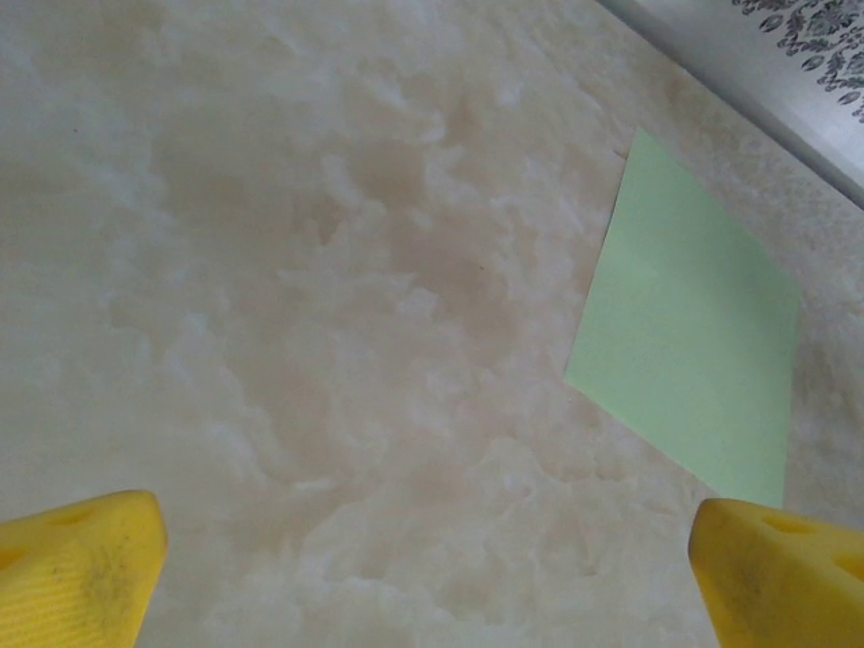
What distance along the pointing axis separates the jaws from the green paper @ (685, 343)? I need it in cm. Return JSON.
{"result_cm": 22}

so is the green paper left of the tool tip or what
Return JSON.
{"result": false}

